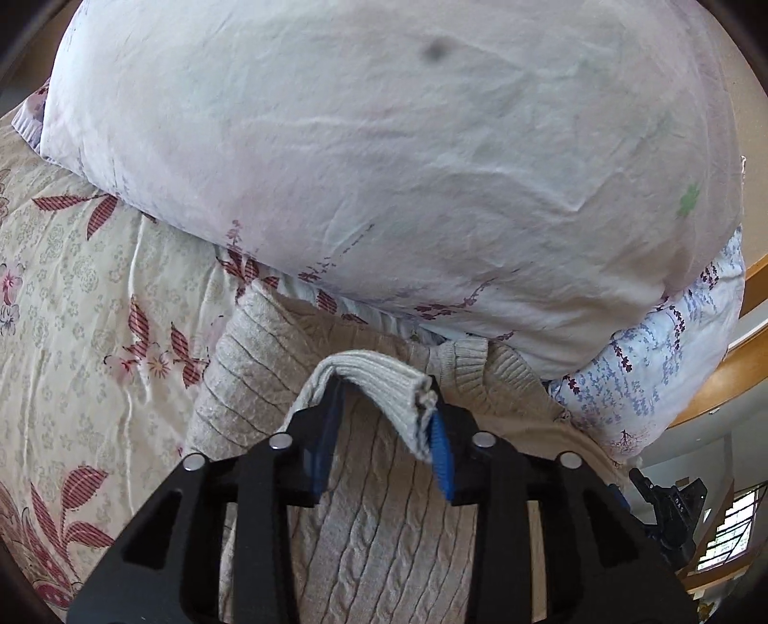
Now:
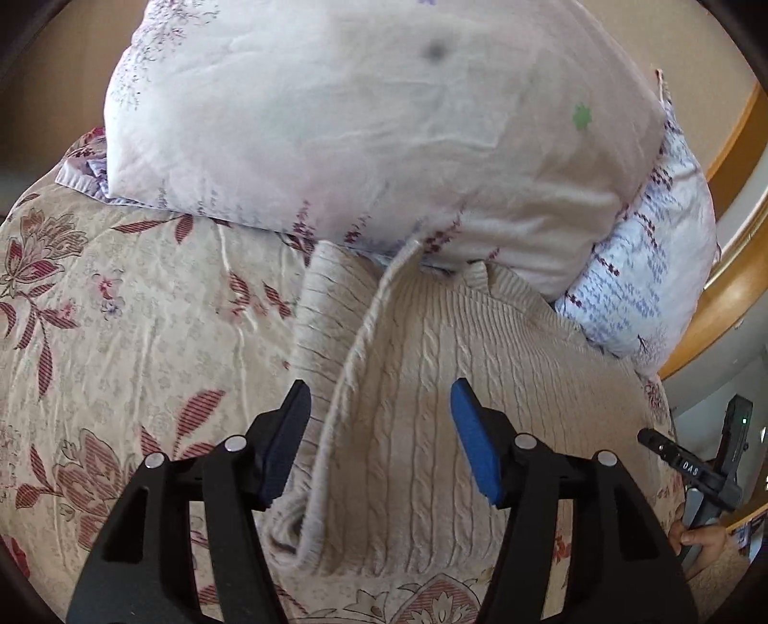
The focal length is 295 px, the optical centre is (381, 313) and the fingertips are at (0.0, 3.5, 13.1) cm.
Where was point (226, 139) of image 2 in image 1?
[131, 104]
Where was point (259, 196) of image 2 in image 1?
[175, 198]
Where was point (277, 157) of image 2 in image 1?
[194, 144]
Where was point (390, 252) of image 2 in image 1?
[364, 303]
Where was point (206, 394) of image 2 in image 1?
[87, 471]
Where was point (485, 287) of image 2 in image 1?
[479, 369]
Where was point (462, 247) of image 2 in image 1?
[465, 322]
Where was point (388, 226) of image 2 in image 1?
[361, 281]
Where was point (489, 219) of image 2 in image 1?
[515, 302]
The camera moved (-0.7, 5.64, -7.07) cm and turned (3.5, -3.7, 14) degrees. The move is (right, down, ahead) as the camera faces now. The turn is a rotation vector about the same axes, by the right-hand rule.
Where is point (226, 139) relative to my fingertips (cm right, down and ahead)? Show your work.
Same point in image 1: (131, 104)
Lens distortion: too large to triangulate
Estimated depth: about 13.6 cm
Right of the camera: about -9.3 cm
Down from the camera: about -10.4 cm
Offset = (right, down, depth) - fingertips = (-9.3, -10.4, 13.6) - (0.0, 3.5, 13.1) = (-9.3, -13.9, 0.5) cm
Would closing now pinch that exact spot? no
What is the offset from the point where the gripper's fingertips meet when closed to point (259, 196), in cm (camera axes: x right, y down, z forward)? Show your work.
Same point in image 1: (175, 198)
Lens distortion: too large to triangulate
Estimated depth: about 17.0 cm
Right of the camera: about -7.9 cm
Down from the camera: about -7.6 cm
Offset = (right, down, depth) - fingertips = (-7.9, -7.6, 17.0) - (0.0, 3.5, 13.1) = (-7.9, -11.1, 3.9) cm
Would closing now pinch that exact spot? no
